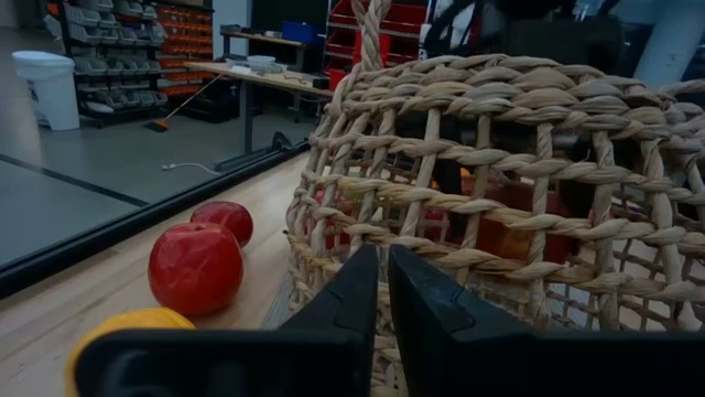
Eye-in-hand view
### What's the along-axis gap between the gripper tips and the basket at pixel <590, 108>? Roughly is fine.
4 cm

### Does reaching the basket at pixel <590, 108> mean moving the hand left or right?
Right

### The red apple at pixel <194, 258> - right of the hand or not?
No

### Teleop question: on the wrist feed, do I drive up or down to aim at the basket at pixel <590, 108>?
Up

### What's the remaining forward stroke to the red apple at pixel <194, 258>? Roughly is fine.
15 cm

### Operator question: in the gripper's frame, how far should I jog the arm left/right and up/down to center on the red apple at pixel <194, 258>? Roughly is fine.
14 cm left / 8 cm down

